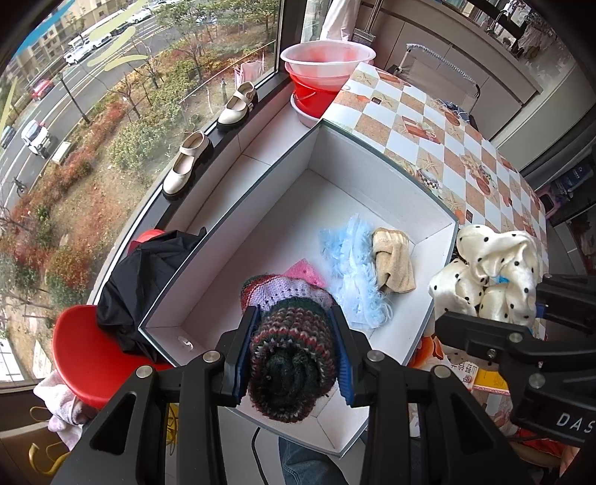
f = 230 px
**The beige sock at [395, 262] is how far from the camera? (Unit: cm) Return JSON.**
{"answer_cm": 23.5}

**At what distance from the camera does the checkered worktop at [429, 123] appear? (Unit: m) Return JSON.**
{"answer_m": 0.427}

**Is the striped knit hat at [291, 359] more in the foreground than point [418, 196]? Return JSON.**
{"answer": true}

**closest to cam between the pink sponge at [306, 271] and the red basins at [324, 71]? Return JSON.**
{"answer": "pink sponge"}

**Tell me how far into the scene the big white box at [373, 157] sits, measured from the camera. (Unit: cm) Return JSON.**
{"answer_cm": 24.4}

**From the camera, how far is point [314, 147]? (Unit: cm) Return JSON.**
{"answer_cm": 28.4}

